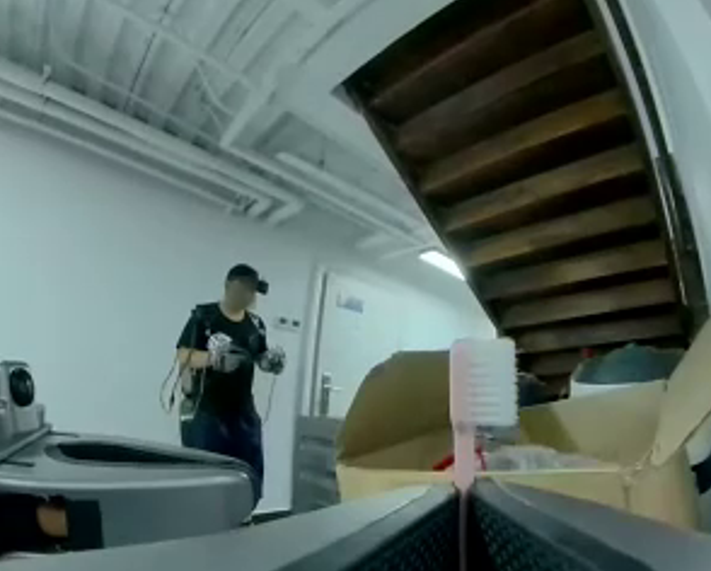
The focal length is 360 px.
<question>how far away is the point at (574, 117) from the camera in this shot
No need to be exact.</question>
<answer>Looks like 1.3 m.</answer>
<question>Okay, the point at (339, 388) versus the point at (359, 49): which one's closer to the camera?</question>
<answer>The point at (359, 49), I think.</answer>
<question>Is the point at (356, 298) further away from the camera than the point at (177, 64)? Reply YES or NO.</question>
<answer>YES.</answer>
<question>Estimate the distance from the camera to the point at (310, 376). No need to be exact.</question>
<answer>About 2.9 m.</answer>
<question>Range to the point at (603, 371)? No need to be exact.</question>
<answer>Looks like 1.0 m.</answer>
